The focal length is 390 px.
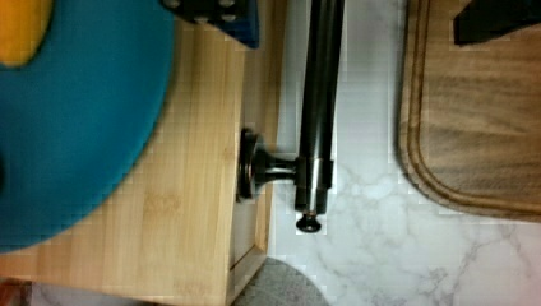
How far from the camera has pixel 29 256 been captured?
0.235 m

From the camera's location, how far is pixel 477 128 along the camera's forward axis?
302 millimetres

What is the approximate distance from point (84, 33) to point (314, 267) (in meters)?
0.245

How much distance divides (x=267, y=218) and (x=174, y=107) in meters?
0.147

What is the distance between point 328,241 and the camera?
1.099 feet

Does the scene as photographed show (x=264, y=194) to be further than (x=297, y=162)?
Yes

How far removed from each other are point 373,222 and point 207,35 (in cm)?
20.4

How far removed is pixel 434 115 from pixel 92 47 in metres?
0.244

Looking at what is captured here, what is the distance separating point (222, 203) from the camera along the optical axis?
21.8 centimetres

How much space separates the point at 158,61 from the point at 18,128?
9.8 cm

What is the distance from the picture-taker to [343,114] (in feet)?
1.098

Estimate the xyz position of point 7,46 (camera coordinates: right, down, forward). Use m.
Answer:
(-0.140, -0.053, 0.204)

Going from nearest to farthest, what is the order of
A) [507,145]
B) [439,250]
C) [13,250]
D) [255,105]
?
[13,250] → [255,105] → [507,145] → [439,250]

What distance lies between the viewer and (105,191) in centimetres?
20.7

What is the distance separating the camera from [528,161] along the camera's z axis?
0.295 m

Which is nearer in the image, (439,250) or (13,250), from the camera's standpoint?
(13,250)

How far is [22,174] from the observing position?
22.7cm

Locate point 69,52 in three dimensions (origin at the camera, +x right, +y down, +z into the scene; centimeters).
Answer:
(-11.8, -5.5, 22.6)

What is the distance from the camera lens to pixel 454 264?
31.8 centimetres

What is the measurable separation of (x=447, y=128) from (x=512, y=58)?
0.232ft

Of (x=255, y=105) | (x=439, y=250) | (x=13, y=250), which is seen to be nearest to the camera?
(x=13, y=250)

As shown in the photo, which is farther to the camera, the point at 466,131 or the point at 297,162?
the point at 466,131

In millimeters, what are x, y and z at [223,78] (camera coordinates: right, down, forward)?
(-29, -39, 218)
